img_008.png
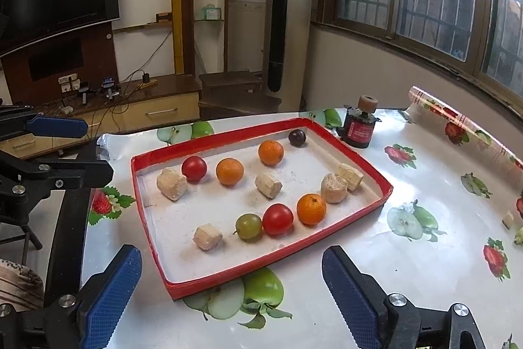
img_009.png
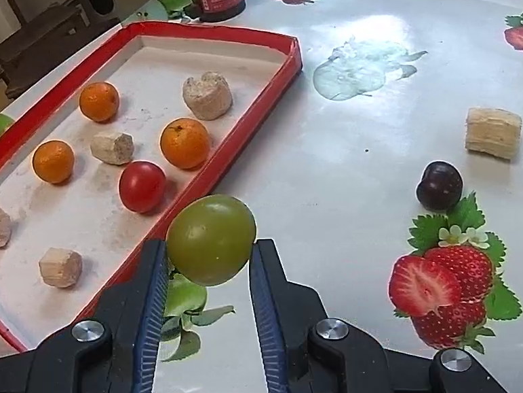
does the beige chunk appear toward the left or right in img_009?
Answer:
Right
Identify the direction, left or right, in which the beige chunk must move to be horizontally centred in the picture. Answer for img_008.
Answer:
Right
